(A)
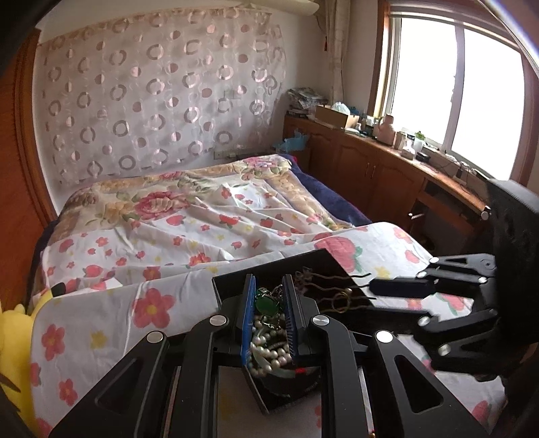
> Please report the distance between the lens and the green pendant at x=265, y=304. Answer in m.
0.118 metres
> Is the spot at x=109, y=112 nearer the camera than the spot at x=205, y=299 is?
nope
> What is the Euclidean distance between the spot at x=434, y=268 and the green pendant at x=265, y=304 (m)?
0.152 metres
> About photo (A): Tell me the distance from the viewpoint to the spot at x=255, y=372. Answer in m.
0.145 metres
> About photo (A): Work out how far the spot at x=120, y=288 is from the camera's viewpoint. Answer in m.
0.211 metres
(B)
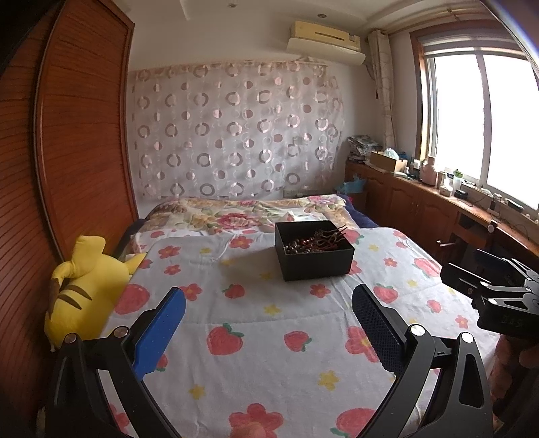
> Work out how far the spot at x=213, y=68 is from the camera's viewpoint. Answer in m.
1.574 metres
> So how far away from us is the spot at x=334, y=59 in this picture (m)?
1.655 metres
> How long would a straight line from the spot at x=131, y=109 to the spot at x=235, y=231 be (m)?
1.849 metres
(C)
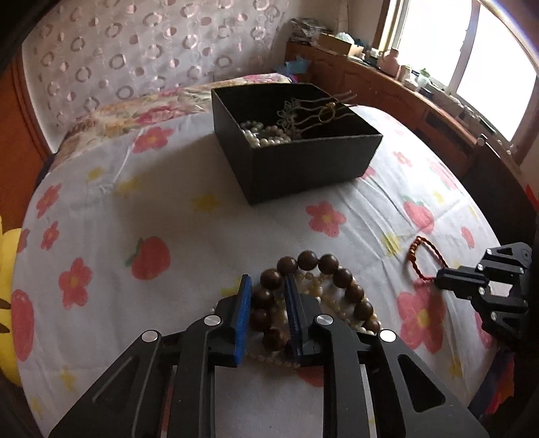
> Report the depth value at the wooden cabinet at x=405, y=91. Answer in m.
0.867 metres
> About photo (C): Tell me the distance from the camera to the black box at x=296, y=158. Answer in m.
0.140 metres
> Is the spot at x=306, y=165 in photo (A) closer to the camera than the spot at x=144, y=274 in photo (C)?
nope
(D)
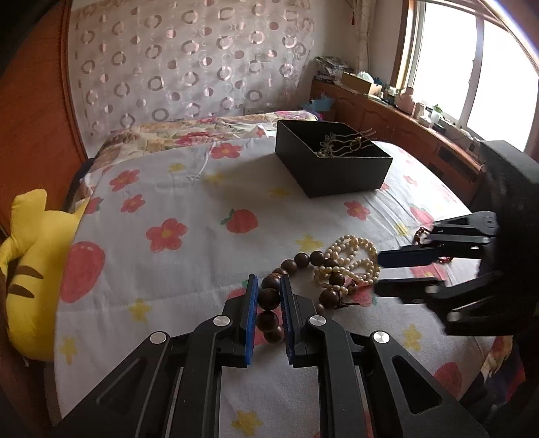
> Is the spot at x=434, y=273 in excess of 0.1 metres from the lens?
yep
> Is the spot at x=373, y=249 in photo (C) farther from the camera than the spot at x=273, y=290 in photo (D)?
yep
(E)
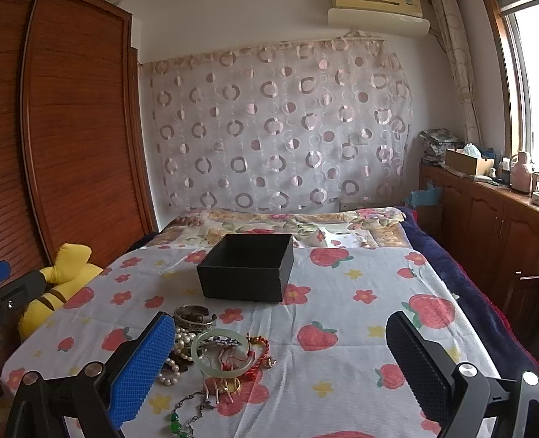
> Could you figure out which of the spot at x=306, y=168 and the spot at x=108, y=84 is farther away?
the spot at x=306, y=168
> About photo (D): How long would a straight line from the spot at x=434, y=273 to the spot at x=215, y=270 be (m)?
0.241 metres
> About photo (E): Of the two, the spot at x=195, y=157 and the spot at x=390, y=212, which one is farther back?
the spot at x=195, y=157
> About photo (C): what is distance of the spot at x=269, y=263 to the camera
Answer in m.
0.142 metres
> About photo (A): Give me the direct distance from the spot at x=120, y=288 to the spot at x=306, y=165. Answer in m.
1.809 metres
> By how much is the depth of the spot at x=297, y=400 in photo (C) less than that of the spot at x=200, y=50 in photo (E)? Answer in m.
1.840 metres
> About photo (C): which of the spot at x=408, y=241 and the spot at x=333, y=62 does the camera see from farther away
the spot at x=333, y=62
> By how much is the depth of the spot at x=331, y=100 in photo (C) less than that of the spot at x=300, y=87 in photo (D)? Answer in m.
1.617 metres
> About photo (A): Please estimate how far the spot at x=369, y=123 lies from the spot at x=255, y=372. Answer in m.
1.897 metres
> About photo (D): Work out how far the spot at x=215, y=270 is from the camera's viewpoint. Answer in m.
0.171 metres
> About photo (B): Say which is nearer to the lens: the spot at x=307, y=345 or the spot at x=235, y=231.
the spot at x=307, y=345
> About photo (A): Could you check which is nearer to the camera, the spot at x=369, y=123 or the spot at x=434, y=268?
the spot at x=434, y=268
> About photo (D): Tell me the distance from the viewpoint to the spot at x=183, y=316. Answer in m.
0.139 metres
